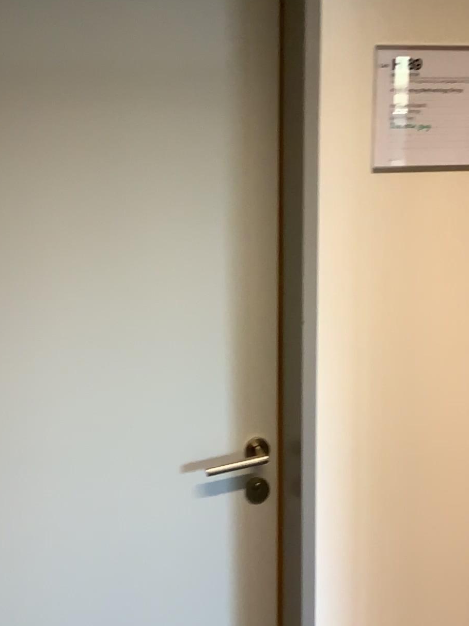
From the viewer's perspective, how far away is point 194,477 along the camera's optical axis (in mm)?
1678

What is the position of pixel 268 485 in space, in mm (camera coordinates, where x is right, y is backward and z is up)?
(69, -1707, -350)

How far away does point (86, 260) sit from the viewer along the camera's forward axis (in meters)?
1.53

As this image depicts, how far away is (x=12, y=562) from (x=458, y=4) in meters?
1.34

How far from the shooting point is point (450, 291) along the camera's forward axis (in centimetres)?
157

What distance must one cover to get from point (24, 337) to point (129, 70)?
526 mm

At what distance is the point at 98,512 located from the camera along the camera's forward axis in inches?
64.7

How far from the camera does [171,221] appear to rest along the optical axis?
1.56 m

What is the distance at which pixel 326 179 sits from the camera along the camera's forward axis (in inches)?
58.1

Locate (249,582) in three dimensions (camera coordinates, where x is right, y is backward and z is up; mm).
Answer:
(30, -1747, -557)

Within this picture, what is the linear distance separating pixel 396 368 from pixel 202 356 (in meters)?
0.37

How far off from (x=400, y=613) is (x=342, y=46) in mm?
1107

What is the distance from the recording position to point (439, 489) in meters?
1.65

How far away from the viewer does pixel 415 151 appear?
1489mm

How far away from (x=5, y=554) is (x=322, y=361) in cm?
72

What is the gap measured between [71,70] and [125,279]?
39 centimetres

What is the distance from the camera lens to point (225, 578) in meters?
1.74

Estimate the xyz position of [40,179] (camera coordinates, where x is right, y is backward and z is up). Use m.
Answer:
(-0.35, -1.48, 0.24)
